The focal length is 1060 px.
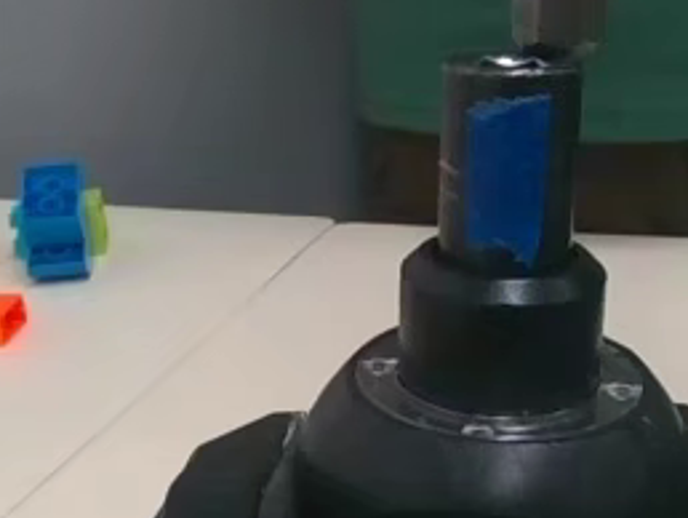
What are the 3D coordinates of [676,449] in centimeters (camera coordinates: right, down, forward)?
(2.5, 1.5, 7.9)

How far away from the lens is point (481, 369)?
0.08 meters

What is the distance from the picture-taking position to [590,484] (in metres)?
0.07

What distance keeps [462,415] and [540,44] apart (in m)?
0.03

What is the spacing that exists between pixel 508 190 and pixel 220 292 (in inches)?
19.08

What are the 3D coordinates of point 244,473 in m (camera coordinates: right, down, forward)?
(-0.008, 0.016, 0.080)

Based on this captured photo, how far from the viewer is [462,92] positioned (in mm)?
76

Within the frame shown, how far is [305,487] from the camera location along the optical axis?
0.08 meters

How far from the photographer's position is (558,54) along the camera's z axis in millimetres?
78

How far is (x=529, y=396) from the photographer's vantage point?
3.08 inches

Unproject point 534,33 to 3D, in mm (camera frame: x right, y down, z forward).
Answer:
(14, -17, 81)

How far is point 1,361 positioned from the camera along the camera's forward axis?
0.48m

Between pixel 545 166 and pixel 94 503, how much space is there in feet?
1.04

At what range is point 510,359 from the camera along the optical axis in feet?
0.26

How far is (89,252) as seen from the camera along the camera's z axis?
61.1cm
